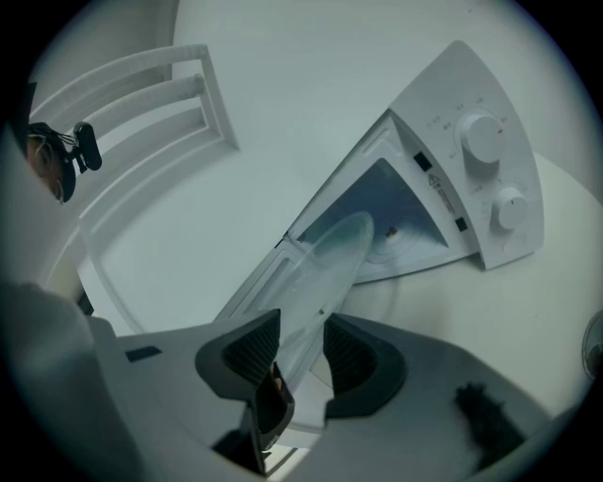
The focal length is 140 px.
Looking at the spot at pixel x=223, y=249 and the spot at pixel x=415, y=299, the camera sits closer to the spot at pixel x=415, y=299.
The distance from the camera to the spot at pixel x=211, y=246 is 51.4 centimeters.
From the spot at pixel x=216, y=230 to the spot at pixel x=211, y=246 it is 7.2 centimeters.
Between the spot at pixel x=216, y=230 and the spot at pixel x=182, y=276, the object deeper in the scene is the spot at pixel x=216, y=230.
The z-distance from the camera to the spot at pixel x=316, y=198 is 23.7 centimeters.
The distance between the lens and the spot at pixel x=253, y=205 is 65.1 centimeters.
